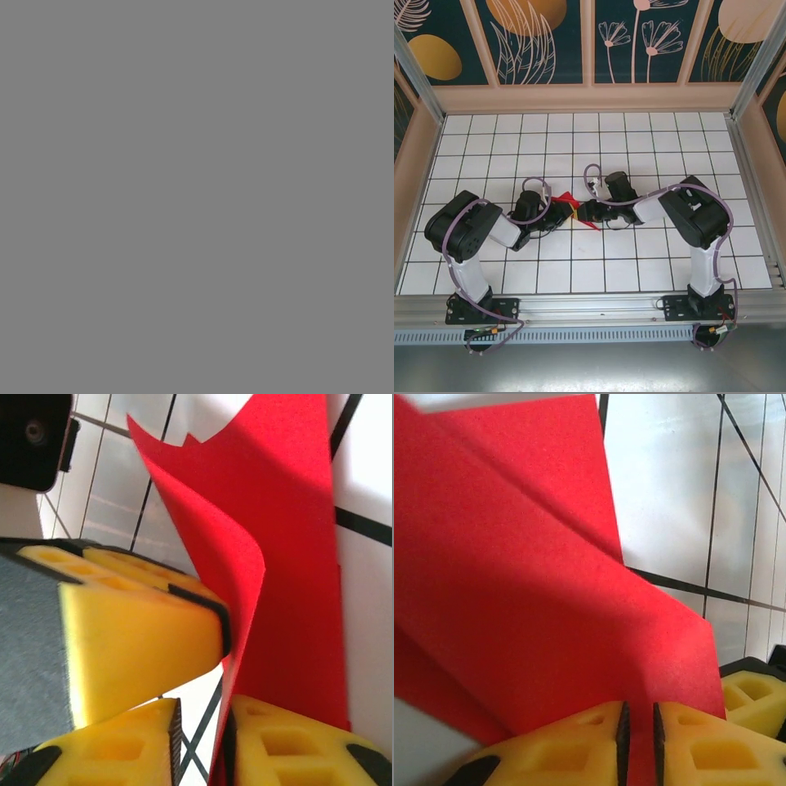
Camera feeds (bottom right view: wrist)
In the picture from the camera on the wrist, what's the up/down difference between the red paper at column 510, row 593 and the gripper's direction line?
Up 40 mm
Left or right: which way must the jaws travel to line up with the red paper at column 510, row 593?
Left
